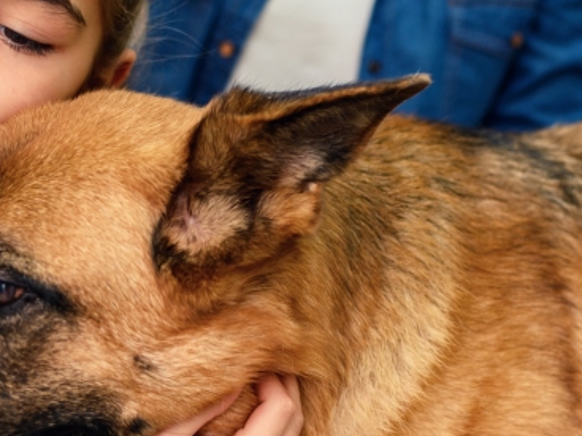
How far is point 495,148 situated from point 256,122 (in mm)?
772

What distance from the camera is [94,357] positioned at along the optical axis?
1.96 m

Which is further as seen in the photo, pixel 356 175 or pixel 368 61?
pixel 368 61

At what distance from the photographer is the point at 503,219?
2.37 meters

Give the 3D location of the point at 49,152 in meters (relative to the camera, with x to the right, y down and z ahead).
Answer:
(-0.37, -0.10, 2.04)

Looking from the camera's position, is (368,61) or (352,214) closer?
(352,214)

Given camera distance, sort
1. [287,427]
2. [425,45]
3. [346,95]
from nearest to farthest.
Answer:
[346,95] → [287,427] → [425,45]

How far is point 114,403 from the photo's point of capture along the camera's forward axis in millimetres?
1983

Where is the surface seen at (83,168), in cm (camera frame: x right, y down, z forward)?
(-31, -7, 200)

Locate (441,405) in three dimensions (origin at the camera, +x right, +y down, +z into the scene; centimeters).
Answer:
(25, 31, 222)

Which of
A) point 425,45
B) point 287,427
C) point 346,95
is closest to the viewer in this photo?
point 346,95

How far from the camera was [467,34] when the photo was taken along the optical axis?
10.9ft

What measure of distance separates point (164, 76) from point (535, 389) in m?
1.49

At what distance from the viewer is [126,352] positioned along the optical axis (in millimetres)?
1976

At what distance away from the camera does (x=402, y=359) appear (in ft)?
7.27

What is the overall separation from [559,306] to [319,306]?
448 millimetres

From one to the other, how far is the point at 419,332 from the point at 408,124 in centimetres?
48

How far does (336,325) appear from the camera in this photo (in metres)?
2.20

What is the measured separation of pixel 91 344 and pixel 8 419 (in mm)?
156

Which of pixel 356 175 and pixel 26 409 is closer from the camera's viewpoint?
pixel 26 409

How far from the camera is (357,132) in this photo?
184 cm

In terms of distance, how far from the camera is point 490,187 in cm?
242

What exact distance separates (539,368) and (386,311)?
277mm
